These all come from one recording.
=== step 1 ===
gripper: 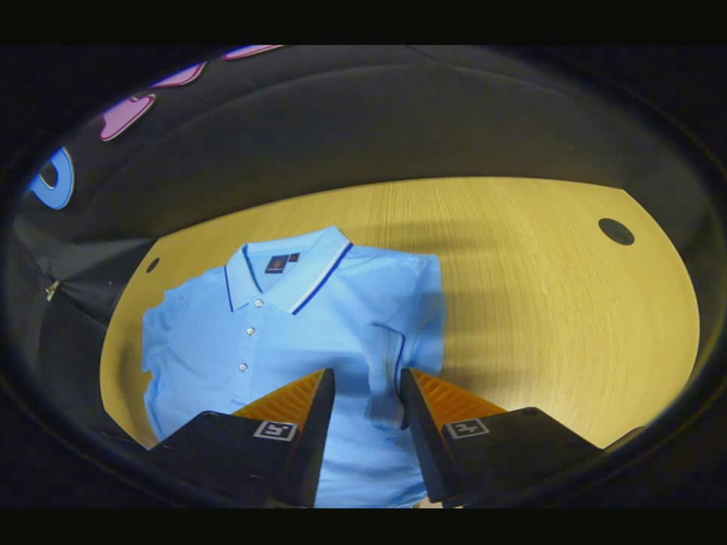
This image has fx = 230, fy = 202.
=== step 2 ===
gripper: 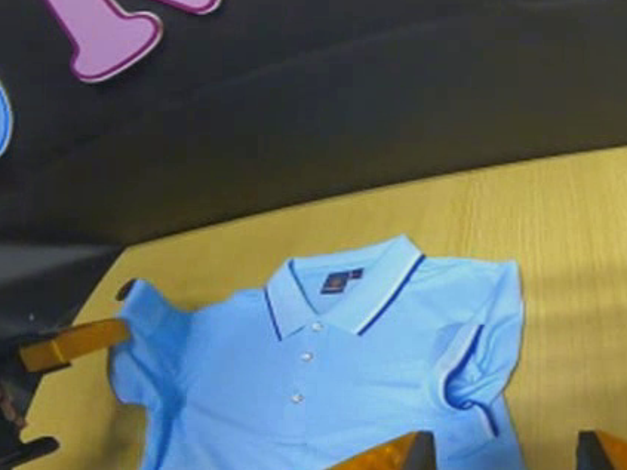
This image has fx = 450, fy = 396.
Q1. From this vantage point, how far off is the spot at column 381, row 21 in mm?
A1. 340

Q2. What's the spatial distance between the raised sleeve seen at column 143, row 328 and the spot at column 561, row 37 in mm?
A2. 556

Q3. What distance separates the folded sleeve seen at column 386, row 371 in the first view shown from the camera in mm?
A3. 162

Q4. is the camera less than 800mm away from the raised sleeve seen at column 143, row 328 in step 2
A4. yes

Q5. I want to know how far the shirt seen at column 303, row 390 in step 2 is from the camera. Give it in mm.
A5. 372

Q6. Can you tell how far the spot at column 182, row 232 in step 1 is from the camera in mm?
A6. 435

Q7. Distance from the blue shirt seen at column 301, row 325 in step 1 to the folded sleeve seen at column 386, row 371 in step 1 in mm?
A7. 98

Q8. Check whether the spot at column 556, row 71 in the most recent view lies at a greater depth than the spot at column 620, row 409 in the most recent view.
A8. yes

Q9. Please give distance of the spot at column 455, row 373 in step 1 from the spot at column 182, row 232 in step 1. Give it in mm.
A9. 651

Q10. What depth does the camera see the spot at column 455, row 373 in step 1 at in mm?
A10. 159

